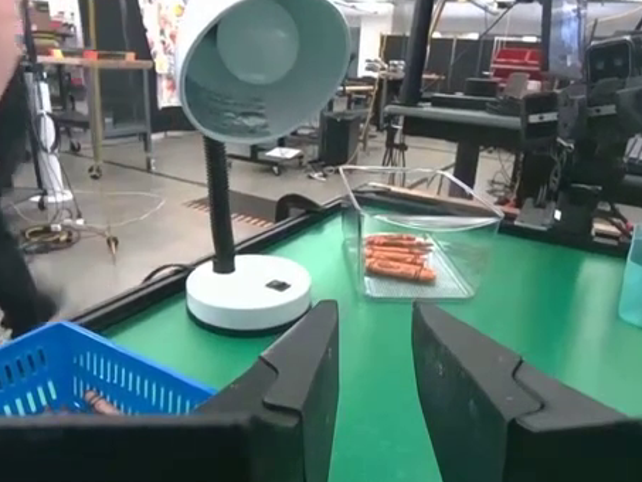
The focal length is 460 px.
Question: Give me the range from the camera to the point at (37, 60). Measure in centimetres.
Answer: The camera is 293.9 cm from the point at (37, 60).

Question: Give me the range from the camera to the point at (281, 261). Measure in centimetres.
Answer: The camera is 50.4 cm from the point at (281, 261).

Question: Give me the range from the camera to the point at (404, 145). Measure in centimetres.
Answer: The camera is 124.0 cm from the point at (404, 145).

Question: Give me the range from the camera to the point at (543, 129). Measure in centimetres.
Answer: The camera is 54.6 cm from the point at (543, 129).

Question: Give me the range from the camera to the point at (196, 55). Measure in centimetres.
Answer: The camera is 32.6 cm from the point at (196, 55).

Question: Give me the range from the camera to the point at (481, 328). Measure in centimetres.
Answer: The camera is 45.0 cm from the point at (481, 328).

